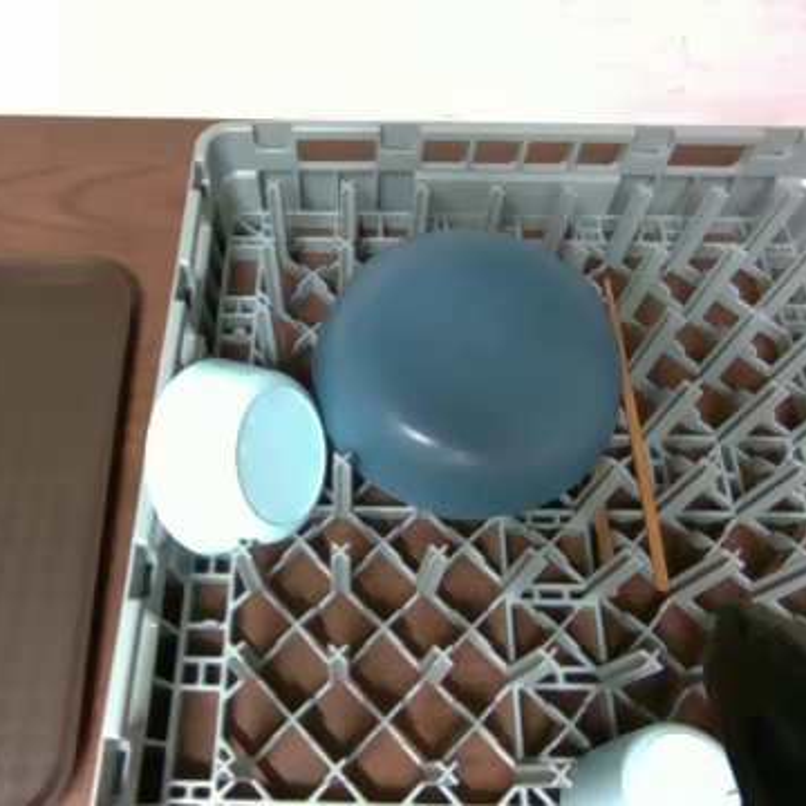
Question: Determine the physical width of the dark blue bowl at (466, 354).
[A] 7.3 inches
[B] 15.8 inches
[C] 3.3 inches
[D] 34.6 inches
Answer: [A] 7.3 inches

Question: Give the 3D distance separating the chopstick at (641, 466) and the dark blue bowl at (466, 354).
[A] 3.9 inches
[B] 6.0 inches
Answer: [B] 6.0 inches

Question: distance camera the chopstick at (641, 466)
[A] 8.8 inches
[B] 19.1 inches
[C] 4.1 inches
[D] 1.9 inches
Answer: [B] 19.1 inches

